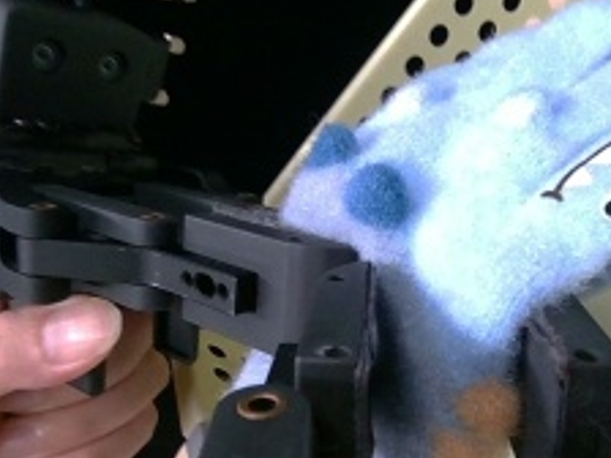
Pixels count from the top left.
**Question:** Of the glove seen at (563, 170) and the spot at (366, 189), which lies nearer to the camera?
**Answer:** glove seen at (563, 170)

